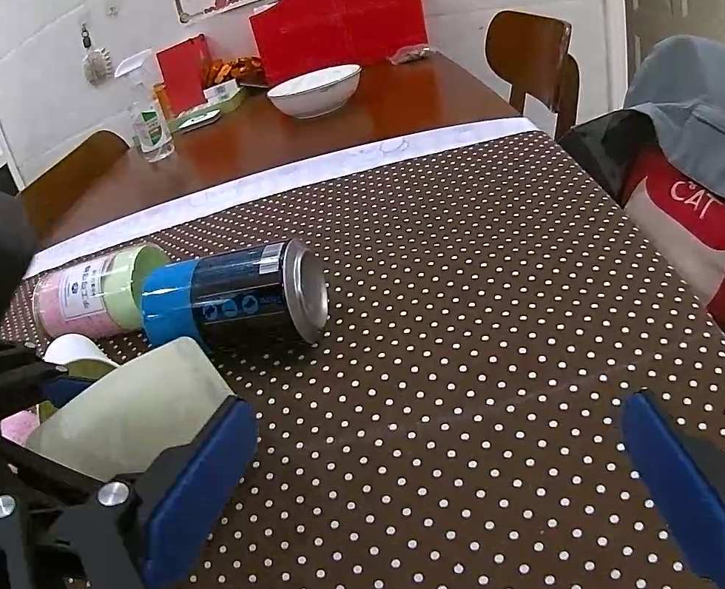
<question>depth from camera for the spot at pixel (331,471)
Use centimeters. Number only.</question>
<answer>21.9</answer>
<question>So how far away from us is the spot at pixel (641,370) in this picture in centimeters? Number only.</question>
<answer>20.6</answer>
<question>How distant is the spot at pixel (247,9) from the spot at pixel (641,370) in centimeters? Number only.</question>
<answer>129.5</answer>
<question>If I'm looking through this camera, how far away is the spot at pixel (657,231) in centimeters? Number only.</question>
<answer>50.5</answer>
